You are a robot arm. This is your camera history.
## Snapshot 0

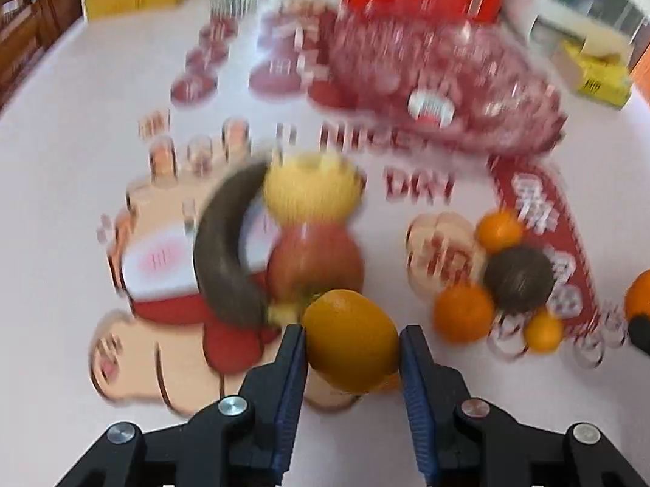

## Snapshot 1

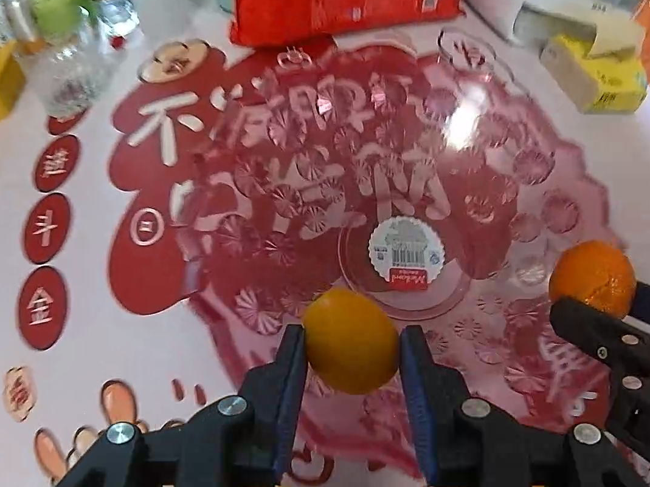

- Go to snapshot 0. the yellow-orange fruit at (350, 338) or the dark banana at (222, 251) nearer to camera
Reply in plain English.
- I'd say the yellow-orange fruit.
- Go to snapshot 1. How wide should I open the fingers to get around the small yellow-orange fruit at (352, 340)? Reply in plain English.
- Close to 3.6 cm.
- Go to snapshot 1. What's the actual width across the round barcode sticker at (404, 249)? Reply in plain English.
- I'd put it at 5.4 cm.
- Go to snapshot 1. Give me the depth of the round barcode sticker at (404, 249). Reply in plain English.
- Its depth is about 25.5 cm.
